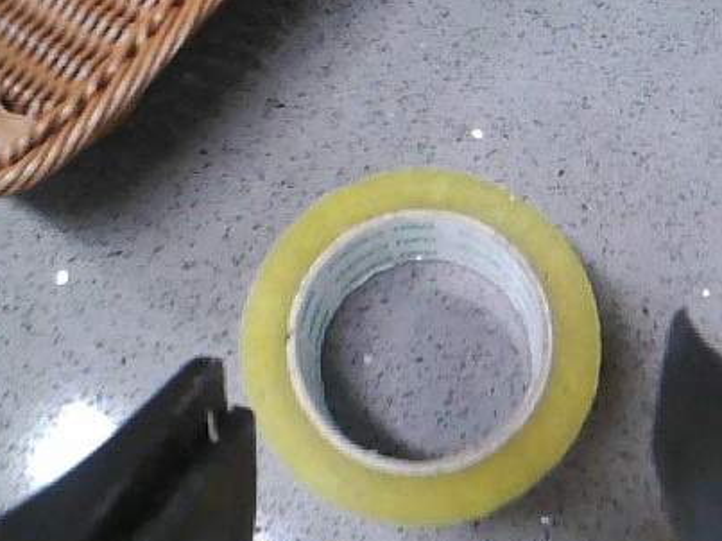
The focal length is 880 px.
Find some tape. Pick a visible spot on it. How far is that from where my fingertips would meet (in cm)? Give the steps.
Where the fingertips would meet: at (454, 416), depth ≈ 11.7 cm
Tape: at (427, 214), depth ≈ 28.9 cm
Ahead = object depth - fingertip depth = 28.9 - 11.7 = 17.2 cm
Right of the fingertips ≈ -0.4 cm
Down from the fingertips ≈ -1.9 cm
Total distance = √(ahead² + right² + down²) = √(17.2² + (-0.4)² + (-1.9)²) = 17.3 cm
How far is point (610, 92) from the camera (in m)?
0.35
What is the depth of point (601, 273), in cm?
32.7
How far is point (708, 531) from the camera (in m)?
0.10
